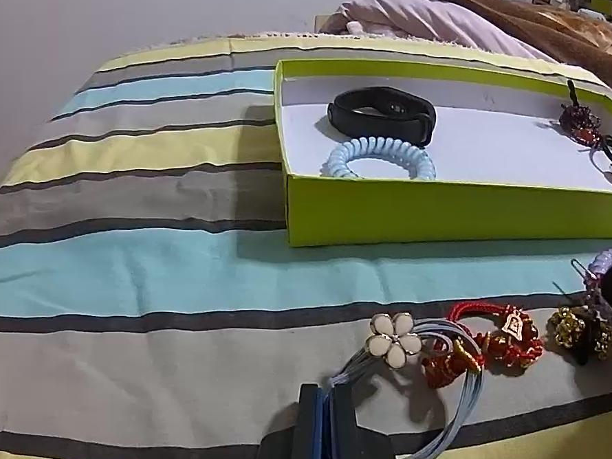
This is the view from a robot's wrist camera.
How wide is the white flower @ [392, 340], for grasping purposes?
around 18 millimeters
